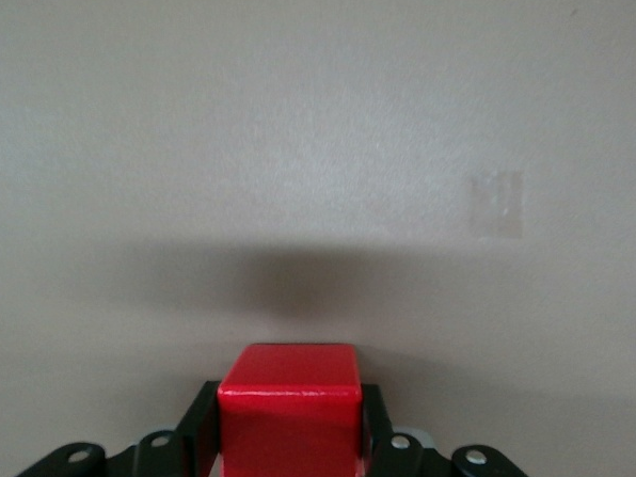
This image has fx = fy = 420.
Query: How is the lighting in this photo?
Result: The lighting is soft and rather dim, with blurry shadows on the pale surface.
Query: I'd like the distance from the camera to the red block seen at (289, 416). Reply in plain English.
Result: 138 millimeters, roughly.
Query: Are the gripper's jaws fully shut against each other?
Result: No, they are partly open, with a gap between them that is filled by an object.
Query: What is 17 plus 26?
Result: 43
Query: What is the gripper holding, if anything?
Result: It is holding a glossy red block between its black fingers.
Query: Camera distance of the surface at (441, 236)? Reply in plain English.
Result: Its depth is about 178 millimeters.
